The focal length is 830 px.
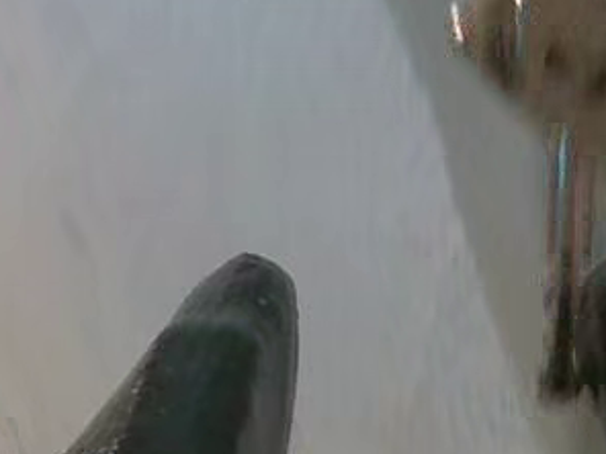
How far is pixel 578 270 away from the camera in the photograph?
0.377 feet

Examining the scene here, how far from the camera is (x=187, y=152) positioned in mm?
231

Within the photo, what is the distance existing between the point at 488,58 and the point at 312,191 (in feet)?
0.276

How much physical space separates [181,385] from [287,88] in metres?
0.117

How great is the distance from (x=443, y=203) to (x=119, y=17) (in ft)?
0.449

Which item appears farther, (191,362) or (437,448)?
(437,448)

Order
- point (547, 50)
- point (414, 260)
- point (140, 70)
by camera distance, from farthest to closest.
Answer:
point (140, 70) → point (414, 260) → point (547, 50)

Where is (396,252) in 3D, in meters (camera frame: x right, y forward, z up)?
(0.019, 0.163, -0.005)

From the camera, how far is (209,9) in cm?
19.6

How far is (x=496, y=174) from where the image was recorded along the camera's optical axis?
127mm

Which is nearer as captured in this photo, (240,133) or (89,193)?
(240,133)

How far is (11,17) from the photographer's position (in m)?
0.341

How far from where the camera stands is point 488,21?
0.099 metres

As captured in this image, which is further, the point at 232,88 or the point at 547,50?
the point at 232,88

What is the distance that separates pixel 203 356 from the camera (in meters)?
0.072

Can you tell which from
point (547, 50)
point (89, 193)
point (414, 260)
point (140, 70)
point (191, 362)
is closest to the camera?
point (191, 362)

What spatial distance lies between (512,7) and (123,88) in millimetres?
182

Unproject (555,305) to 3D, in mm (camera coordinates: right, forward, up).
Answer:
(38, 121, -12)

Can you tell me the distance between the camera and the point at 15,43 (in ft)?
1.143

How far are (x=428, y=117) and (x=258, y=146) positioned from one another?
6.5cm

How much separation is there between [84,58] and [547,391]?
0.665ft

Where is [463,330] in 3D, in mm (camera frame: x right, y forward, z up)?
(30, 152, -19)

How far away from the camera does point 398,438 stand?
18.7 cm
